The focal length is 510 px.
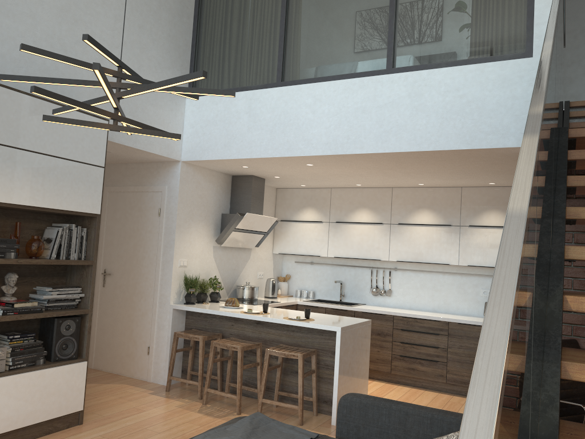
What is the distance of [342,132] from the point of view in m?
4.63

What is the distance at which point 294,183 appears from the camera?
676cm

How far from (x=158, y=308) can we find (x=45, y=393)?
71.1 inches

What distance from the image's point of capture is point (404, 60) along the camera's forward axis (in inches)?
176

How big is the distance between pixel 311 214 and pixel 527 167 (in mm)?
6282

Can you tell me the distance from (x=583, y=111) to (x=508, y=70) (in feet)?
3.68

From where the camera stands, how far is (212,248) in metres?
6.04

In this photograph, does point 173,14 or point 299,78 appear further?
point 173,14

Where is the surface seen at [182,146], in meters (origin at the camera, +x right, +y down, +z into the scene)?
(-1.20, -0.80, 5.53)

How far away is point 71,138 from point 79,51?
94 cm

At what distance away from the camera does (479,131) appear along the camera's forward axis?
4062mm

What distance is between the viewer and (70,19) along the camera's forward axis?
4.27 m

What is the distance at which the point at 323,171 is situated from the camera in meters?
5.64

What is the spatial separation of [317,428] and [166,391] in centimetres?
169

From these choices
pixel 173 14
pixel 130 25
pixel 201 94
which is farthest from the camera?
pixel 173 14

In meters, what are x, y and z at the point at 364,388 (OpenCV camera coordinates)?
(0.72, 1.68, 5.05)

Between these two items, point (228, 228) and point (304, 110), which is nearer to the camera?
point (304, 110)

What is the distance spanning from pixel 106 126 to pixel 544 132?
1.85m

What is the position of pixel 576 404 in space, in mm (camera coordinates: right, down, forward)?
(1695, 1102, 3021)

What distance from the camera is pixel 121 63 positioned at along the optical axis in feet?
7.70

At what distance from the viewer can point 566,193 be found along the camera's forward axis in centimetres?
240

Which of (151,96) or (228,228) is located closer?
(151,96)

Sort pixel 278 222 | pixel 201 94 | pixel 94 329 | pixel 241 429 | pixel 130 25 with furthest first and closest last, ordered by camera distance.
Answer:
pixel 278 222 → pixel 94 329 → pixel 130 25 → pixel 241 429 → pixel 201 94
